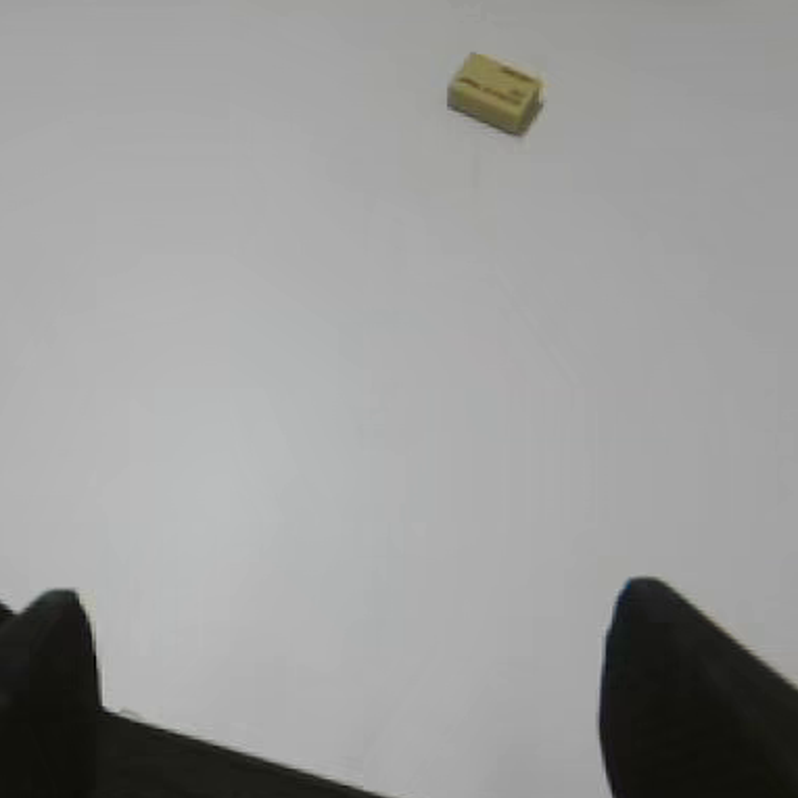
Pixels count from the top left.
Question: How far in front of the tool tip does the yellow eraser seen at [496, 92] sit along the gripper's axis, ignoring sideways offset? Reply in plain English.
Answer: I'd say 0.317 metres.

Question: How much should the claw move across and up or down to aim at the yellow eraser seen at [496, 92]? Reply in plain English.
Answer: It needs 0.060 metres to the right and 0.035 metres up.

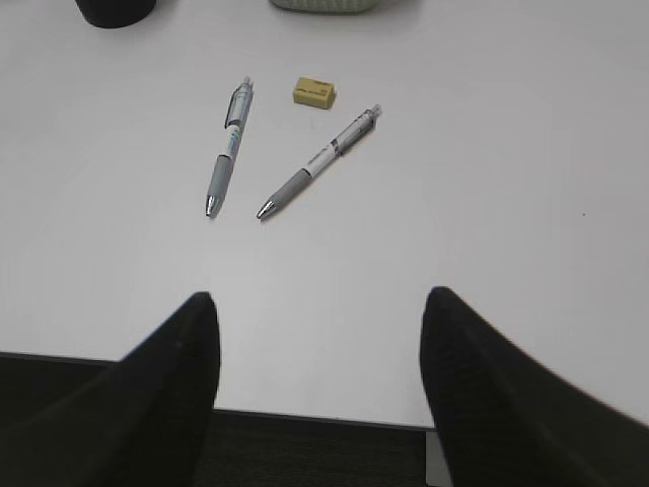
Question: How far in front of the tool tip does the eraser sit along the gripper's axis, ignoring sideways offset? Reply in plain English.
Answer: I'd say 0.341 metres.

